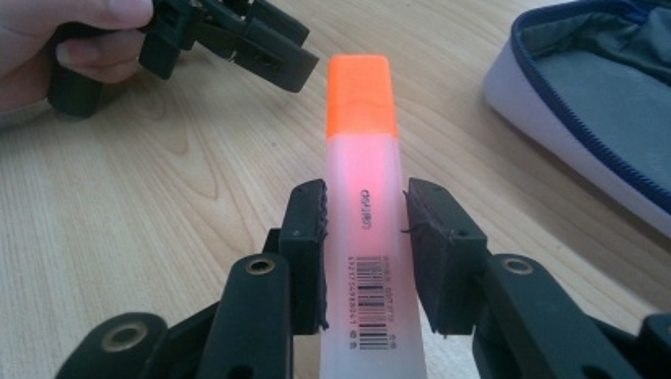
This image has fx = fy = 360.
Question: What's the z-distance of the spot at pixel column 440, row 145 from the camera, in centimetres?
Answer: ~18.9 cm

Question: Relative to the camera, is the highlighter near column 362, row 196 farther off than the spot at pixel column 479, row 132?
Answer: No

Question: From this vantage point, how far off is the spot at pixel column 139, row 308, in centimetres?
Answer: ~14.3 cm

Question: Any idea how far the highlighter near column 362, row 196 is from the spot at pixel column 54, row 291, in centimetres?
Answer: ~14.6 cm

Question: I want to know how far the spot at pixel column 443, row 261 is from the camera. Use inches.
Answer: ~2.8 in

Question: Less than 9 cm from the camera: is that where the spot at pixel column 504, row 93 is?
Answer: No

